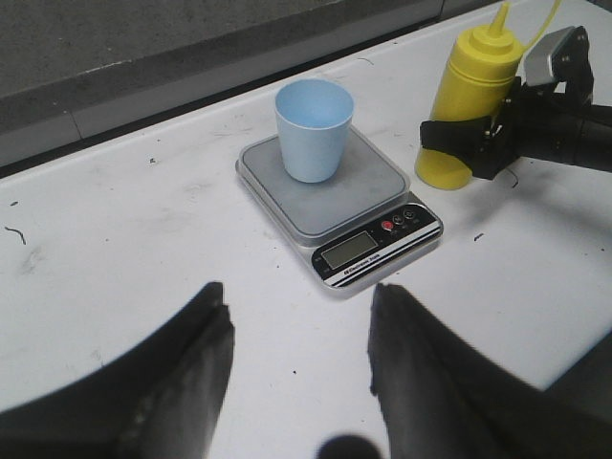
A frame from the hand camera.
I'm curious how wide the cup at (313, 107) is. 6.4 cm
